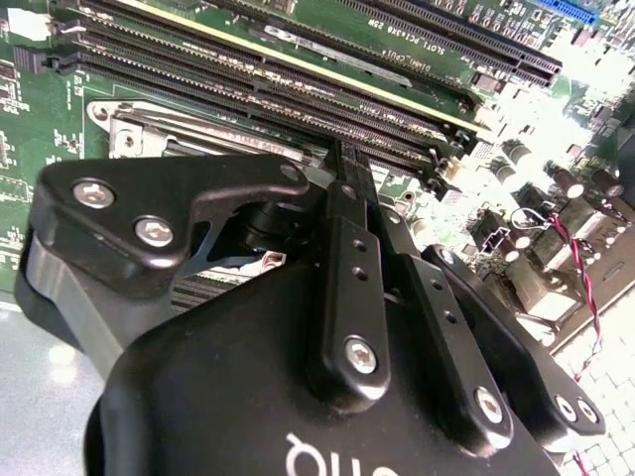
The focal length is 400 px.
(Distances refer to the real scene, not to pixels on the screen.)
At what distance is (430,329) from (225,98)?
4.18 inches

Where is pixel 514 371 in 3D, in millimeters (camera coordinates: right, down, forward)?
(50, 34, 99)

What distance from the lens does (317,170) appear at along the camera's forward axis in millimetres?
140

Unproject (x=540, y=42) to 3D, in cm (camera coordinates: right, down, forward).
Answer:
(7.7, -6.7, 13.4)

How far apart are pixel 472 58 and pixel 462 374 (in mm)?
108

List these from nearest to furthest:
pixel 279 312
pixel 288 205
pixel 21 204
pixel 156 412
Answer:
pixel 156 412, pixel 279 312, pixel 288 205, pixel 21 204

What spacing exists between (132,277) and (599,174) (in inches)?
7.06

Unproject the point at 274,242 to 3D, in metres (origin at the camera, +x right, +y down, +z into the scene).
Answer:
(-0.012, 0.002, 0.118)

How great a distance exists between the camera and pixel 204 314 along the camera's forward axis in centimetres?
7.0

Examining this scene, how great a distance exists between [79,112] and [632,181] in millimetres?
221

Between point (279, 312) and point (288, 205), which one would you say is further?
point (288, 205)

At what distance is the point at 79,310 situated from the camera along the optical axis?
0.072 meters

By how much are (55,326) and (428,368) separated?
78 mm

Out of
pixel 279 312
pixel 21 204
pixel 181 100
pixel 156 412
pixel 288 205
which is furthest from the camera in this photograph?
pixel 21 204

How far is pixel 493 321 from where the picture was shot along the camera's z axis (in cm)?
10.7

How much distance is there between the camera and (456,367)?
0.076 metres

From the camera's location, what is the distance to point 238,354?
6.5cm

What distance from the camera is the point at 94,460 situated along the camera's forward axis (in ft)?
0.182

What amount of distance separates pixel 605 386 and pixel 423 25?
152mm

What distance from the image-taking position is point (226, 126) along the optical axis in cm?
15.1

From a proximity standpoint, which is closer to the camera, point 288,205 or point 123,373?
point 123,373

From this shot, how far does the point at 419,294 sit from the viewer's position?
95 mm

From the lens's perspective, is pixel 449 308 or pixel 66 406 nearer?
pixel 449 308
